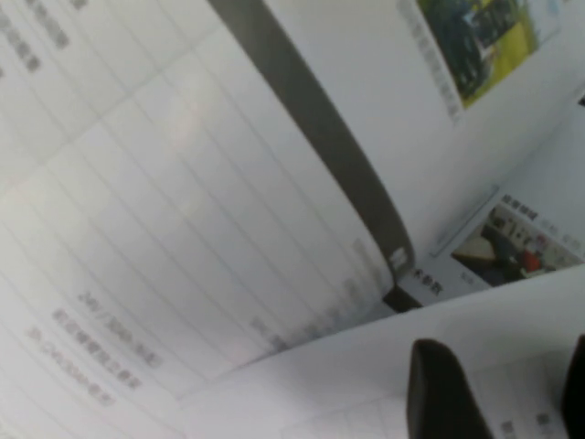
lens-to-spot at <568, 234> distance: 18.6cm.
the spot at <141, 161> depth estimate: 11.4cm.
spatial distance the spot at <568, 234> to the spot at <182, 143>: 13.7cm.
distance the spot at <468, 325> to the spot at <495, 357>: 0.9cm.
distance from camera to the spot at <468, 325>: 13.2cm.
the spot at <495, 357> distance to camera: 13.1cm.
